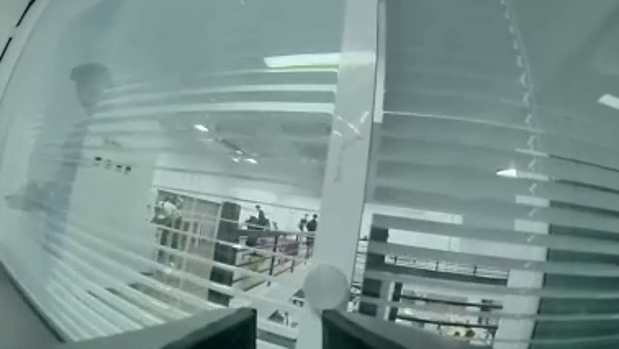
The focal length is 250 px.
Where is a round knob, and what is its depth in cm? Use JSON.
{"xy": [325, 289], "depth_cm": 16.7}
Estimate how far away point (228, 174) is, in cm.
24.5
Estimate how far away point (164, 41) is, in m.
0.328
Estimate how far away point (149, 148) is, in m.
0.295
